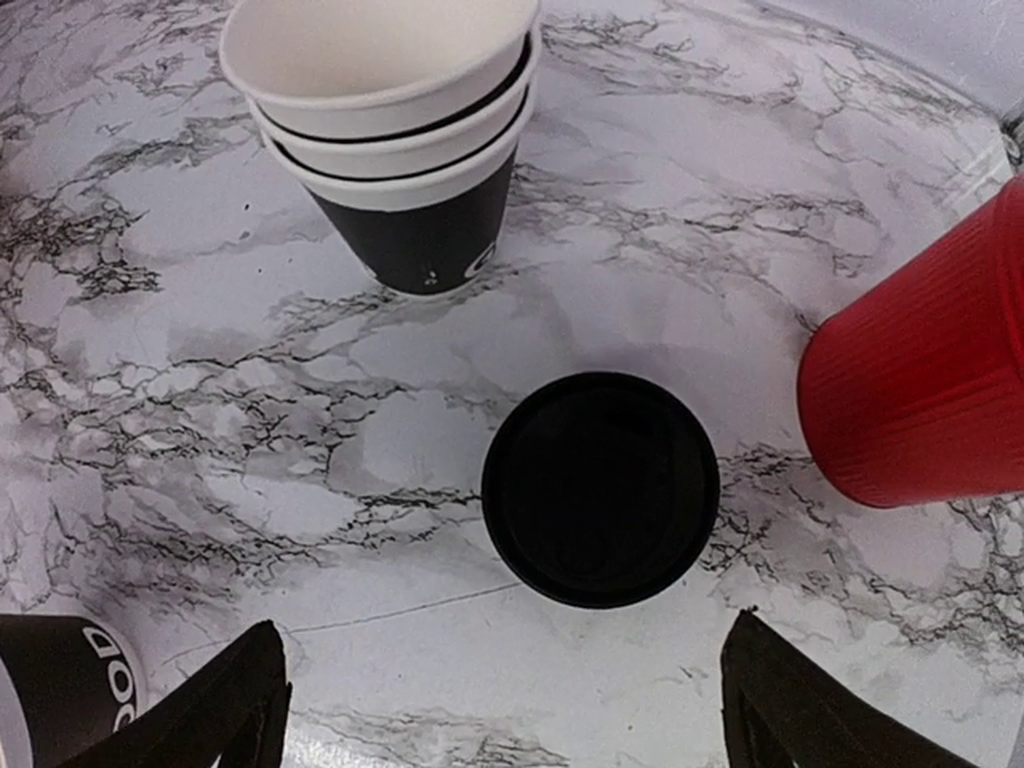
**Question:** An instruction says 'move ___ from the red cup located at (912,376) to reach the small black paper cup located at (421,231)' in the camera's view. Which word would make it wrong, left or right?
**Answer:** Right.

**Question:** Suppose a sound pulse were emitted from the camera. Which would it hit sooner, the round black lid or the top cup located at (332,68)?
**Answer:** The top cup.

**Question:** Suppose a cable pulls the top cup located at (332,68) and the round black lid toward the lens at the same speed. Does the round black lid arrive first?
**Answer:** No.

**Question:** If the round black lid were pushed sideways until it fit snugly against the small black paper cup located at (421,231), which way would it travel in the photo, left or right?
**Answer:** Left.

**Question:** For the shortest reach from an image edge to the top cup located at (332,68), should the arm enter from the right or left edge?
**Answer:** Left.

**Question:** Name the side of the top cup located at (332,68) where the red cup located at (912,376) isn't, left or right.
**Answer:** Left.

